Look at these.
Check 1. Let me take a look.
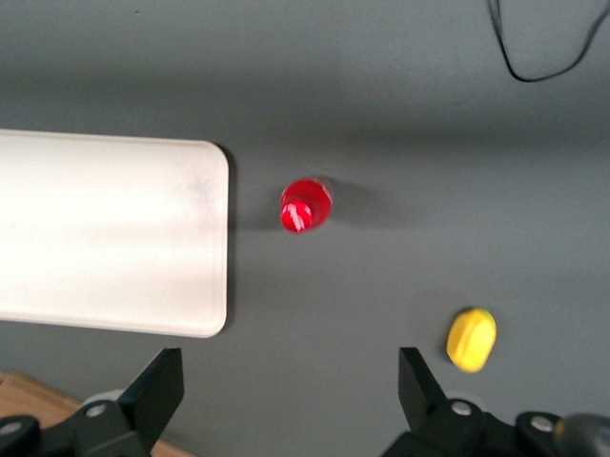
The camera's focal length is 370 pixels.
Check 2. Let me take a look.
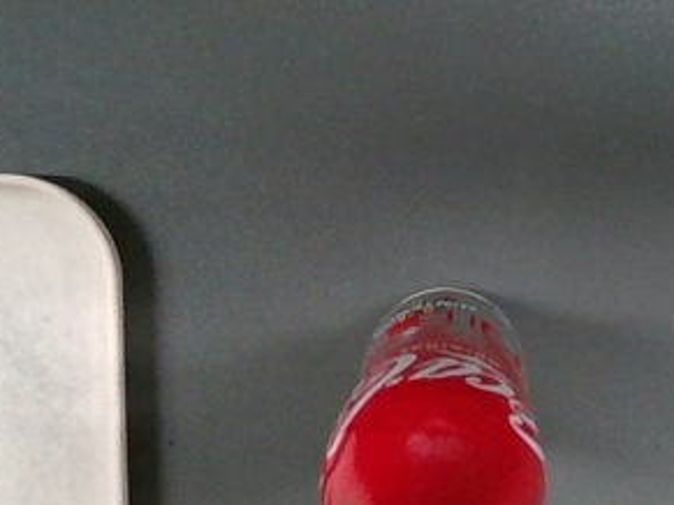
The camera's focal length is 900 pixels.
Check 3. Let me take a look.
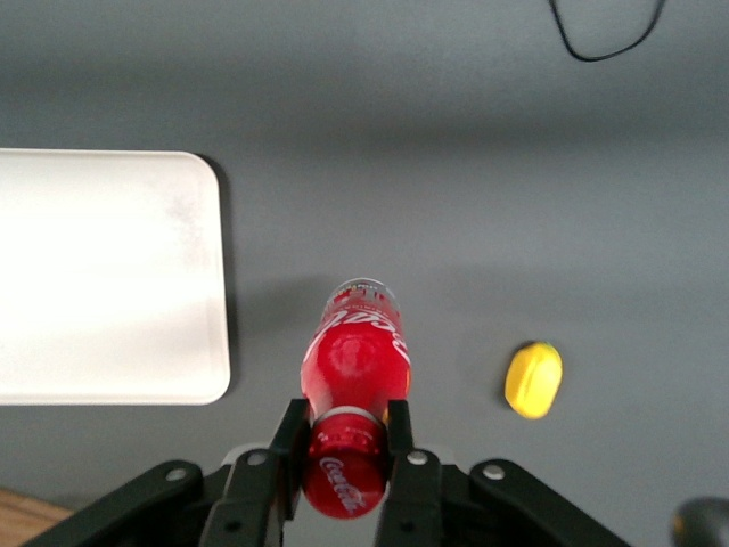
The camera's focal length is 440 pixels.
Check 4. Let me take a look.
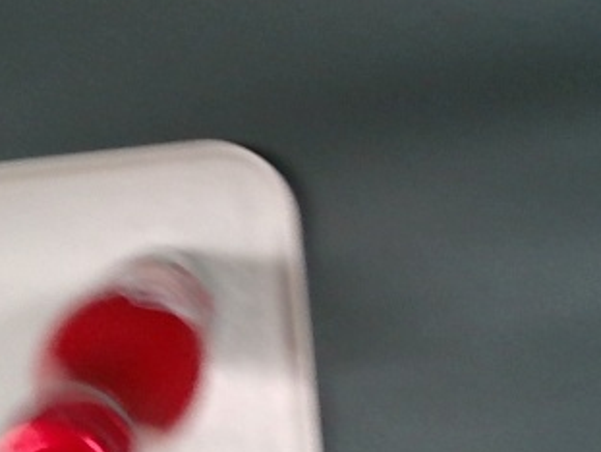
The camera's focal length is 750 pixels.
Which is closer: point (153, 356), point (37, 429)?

It's point (37, 429).

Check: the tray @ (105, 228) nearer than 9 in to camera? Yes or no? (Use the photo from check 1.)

no

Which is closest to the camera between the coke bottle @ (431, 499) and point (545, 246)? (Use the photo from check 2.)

It looks like the coke bottle @ (431, 499) is nearer.

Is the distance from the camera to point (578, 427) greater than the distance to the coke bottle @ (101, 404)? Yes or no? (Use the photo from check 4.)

yes

